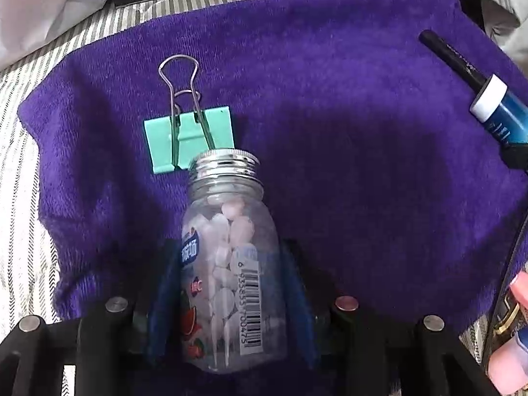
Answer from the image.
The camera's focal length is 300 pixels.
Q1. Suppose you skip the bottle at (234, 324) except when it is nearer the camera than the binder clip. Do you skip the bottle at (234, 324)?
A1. no

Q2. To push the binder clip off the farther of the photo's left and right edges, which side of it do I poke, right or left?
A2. left

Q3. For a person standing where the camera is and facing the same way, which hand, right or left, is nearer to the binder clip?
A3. left

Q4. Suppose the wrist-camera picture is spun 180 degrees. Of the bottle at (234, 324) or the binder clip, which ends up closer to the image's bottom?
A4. the binder clip

